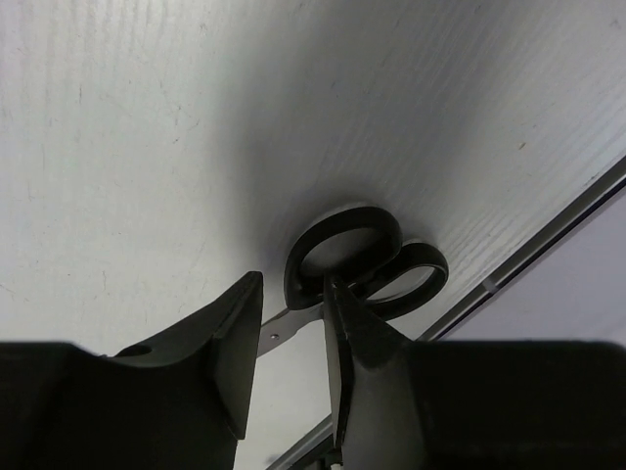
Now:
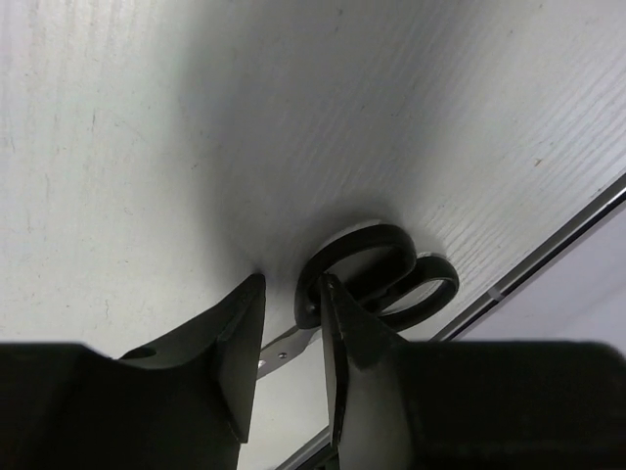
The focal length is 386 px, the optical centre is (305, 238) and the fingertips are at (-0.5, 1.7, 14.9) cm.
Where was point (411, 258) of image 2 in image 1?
[397, 242]
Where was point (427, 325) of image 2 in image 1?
[421, 314]
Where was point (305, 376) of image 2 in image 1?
[300, 360]
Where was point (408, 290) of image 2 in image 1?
[395, 275]
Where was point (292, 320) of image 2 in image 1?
[283, 301]
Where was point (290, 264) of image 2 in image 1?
[278, 243]
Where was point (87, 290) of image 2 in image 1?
[85, 260]
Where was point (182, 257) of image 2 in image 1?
[172, 230]
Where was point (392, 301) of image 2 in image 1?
[380, 286]
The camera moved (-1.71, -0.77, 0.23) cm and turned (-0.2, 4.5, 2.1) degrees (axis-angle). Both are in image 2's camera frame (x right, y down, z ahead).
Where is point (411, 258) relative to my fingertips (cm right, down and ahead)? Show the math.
Match in image 1: (397, 242)
Lens distortion: small
Without the rotation = (397, 242) rotated by (0.2, -4.5, -2.1) degrees = (366, 238)
Shift in x = 366 - 411 = -45 px
Pixels from centre = 366 - 305 = 61 px
Depth = (focal length × move right - pixels from centre × move ahead) / shift = (386 × (-1.71) - 61 × 0.23) / (-45) = (-660.06 - 14.03) / (-45) = -674.09 / (-45) = 15.0 cm
Right of the camera = (x - centre x) × depth / focal length = (411 - 305) × 15.0 / 386 = 4.1 cm
Down from the camera = (y - centre y) × depth / focal length = (258 - 238) × 15.0 / 386 = 0.8 cm
From the fingertips = (right, down, depth) - fingertips = (4.1, 0.8, 15.0) - (-0.5, 1.7, 14.9) = (4.6, -0.9, 0.1) cm
Would the fingertips close on that exact spot? maybe
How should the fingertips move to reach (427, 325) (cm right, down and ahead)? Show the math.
Match in image 1: (421, 314)
Lens distortion: small
Without the rotation = (421, 314) rotated by (0.2, -4.5, -2.1) degrees = (391, 307)
Shift in x = 391 - 427 = -36 px
Pixels from centre = 391 - 305 = 86 px
Depth = (focal length × move right - pixels from centre × move ahead) / shift = (386 × (-1.71) - 86 × 0.23) / (-36) = (-660.06 - 19.78) / (-36) = -679.84 / (-36) = 18.9 cm
Right of the camera = (x - centre x) × depth / focal length = (427 - 305) × 18.9 / 386 = 6.0 cm
Down from the camera = (y - centre y) × depth / focal length = (325 - 238) × 18.9 / 386 = 4.3 cm
From the fingertips = (right, down, depth) - fingertips = (6.0, 4.3, 18.9) - (-0.5, 1.7, 14.9) = (6.5, 2.6, 4.0) cm
Would the fingertips close on that exact spot? no
